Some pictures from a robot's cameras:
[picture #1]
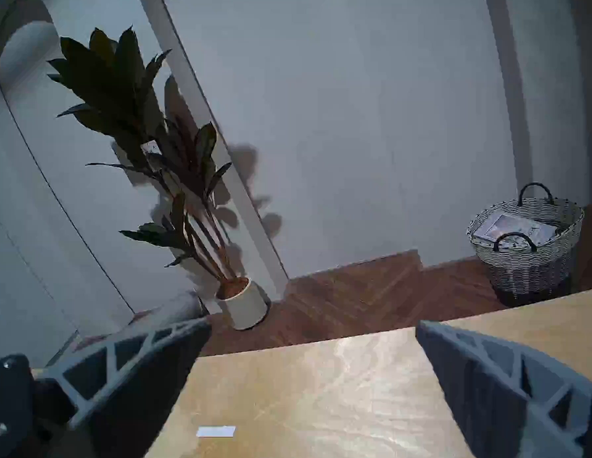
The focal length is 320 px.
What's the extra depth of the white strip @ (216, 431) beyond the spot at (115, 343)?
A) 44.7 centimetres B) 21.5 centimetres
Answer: B
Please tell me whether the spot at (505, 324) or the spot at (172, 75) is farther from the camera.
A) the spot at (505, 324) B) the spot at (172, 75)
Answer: B
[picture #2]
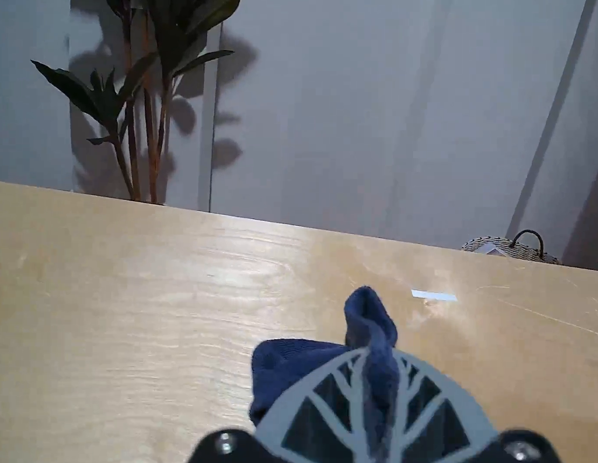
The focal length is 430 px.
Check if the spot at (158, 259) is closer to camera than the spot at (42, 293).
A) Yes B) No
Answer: B
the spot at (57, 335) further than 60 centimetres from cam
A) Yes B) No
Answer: B
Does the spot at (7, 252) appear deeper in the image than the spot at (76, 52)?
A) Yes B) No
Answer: B
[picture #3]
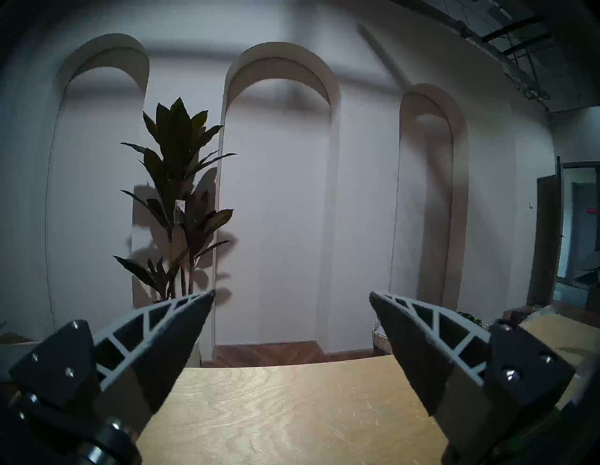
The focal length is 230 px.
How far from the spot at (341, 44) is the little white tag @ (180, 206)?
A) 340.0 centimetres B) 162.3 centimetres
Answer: B
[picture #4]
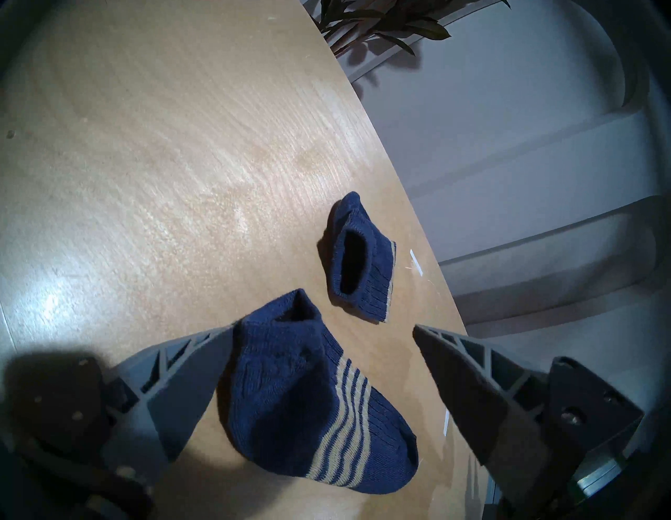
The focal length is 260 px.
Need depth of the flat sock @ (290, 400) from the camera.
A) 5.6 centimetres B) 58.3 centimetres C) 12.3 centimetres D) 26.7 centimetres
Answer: C
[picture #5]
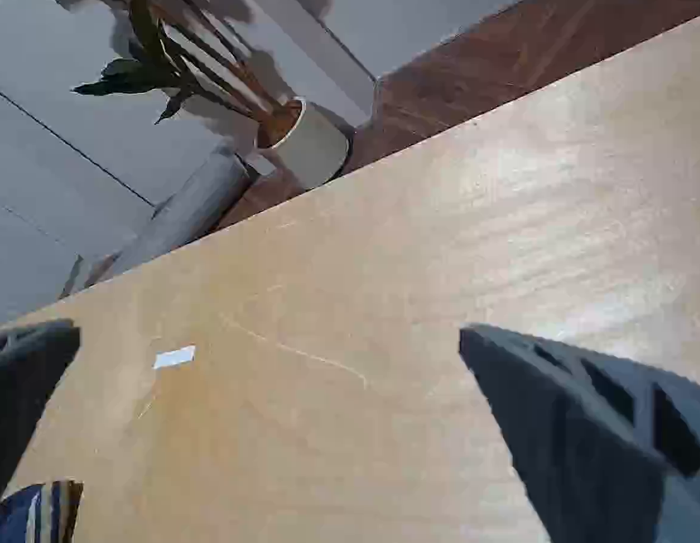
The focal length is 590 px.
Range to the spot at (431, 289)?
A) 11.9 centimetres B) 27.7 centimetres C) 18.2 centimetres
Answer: B
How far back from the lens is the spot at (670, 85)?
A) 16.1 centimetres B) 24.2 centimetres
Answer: B
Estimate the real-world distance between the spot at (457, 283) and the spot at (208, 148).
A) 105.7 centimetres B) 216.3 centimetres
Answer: B
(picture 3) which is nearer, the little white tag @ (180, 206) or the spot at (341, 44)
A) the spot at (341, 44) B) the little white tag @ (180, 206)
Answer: B
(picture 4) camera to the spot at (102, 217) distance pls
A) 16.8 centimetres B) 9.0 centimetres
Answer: B
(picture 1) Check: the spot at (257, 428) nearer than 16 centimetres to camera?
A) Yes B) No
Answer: B
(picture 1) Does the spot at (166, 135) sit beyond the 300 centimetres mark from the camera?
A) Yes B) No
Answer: B
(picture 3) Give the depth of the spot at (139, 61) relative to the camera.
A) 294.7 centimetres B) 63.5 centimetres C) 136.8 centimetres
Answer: C
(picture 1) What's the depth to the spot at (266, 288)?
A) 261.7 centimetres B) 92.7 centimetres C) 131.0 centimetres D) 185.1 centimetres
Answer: D
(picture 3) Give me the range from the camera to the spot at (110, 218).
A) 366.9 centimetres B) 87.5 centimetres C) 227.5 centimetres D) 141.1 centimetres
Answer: D
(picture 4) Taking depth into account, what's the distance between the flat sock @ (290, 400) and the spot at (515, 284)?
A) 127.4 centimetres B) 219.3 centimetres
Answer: B
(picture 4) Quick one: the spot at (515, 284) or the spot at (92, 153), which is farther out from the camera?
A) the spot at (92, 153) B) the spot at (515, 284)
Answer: B
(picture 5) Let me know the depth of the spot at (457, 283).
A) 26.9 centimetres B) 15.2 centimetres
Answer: A
